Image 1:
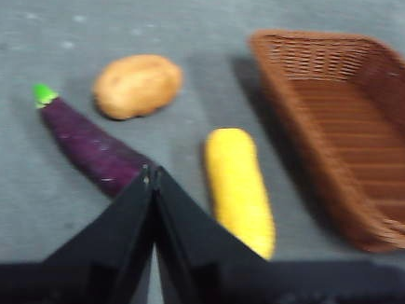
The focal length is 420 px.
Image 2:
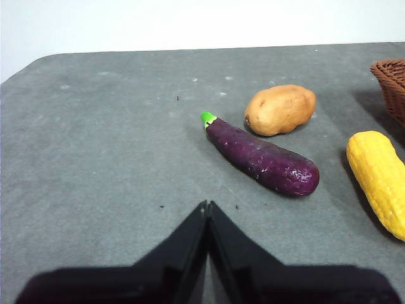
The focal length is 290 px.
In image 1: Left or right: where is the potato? left
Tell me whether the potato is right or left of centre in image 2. right
